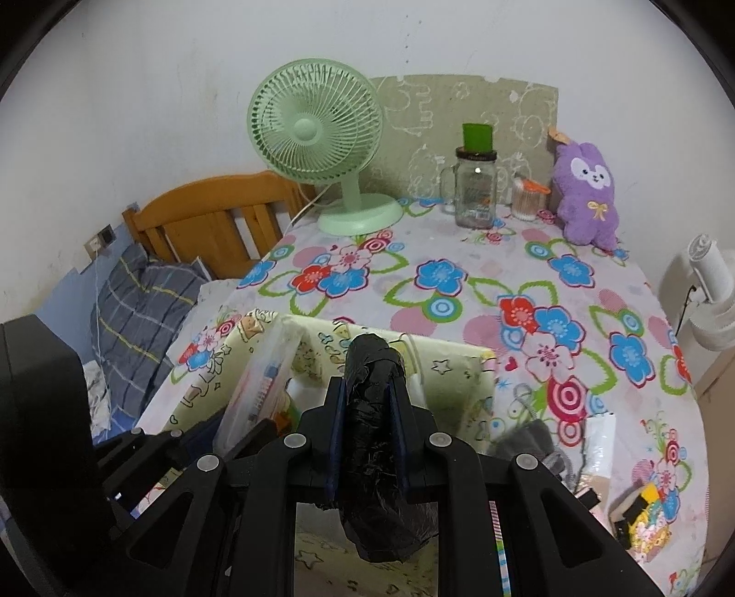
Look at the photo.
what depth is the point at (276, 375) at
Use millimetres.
Around 172 mm
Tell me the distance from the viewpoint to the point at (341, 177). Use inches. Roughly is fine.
Around 17 in
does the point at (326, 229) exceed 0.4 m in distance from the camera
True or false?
True
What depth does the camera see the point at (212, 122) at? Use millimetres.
Around 554 mm
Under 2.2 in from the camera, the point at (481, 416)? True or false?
False
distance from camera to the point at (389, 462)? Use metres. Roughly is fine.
Around 0.10 m
